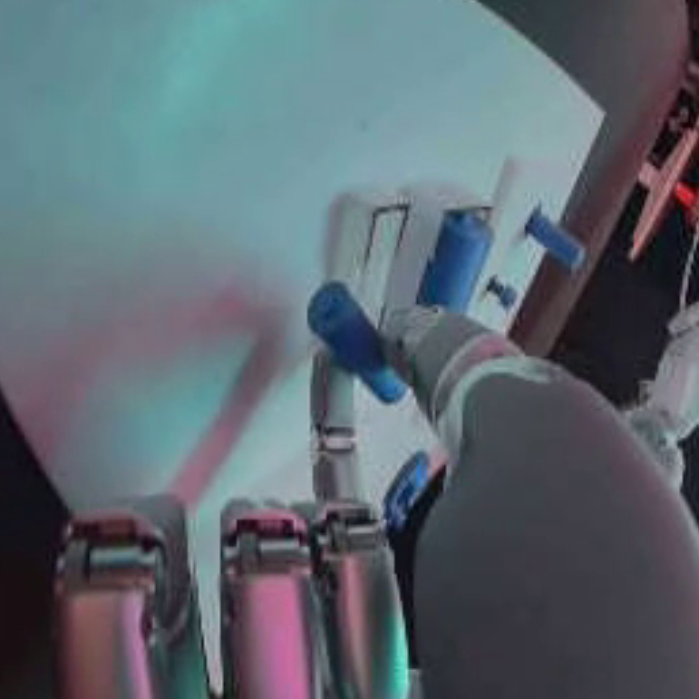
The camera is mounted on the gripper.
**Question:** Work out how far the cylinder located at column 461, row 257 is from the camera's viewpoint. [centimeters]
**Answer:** 14.8 centimeters

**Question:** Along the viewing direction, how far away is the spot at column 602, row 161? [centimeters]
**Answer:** 33.1 centimeters

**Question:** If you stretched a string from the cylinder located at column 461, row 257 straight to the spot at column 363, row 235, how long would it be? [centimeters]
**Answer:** 4.4 centimeters

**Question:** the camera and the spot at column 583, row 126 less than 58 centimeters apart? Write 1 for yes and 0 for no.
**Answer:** 1

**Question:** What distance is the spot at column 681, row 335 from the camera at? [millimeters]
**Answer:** 301 millimeters

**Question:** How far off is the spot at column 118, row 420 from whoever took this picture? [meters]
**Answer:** 0.102 meters

